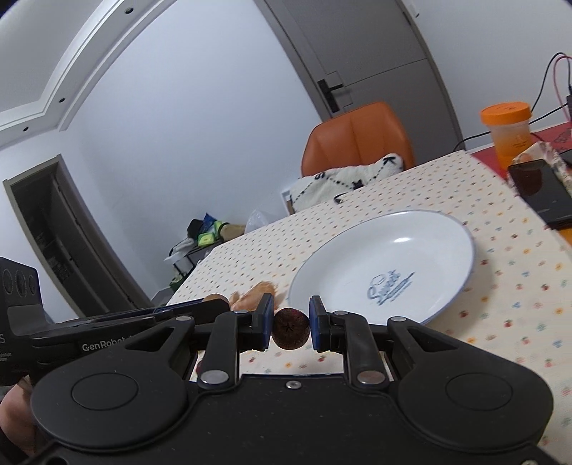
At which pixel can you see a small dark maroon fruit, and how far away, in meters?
(290,328), 0.125 meters

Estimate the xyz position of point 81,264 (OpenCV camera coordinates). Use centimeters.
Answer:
(-258.0, 33.9, 246.8)

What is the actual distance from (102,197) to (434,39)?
3.151m

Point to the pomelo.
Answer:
[256, 294]

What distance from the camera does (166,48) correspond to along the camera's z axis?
1501 millimetres

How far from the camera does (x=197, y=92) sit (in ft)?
5.433

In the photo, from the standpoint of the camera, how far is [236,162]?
1869mm

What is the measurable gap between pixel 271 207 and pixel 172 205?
0.903 metres

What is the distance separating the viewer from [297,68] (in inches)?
58.02

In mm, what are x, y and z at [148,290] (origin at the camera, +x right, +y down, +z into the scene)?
(-1610, 600, 2592)

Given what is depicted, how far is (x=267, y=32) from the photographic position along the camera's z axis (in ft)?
4.537

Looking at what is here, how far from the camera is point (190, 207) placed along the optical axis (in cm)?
211.6

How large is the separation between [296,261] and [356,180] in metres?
0.569

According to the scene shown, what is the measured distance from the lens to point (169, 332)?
0.080 m

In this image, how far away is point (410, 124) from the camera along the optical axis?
1.514 metres

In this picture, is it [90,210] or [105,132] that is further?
[90,210]

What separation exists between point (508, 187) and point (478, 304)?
208 millimetres

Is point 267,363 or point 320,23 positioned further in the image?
point 320,23

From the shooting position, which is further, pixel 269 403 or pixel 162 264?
pixel 162 264
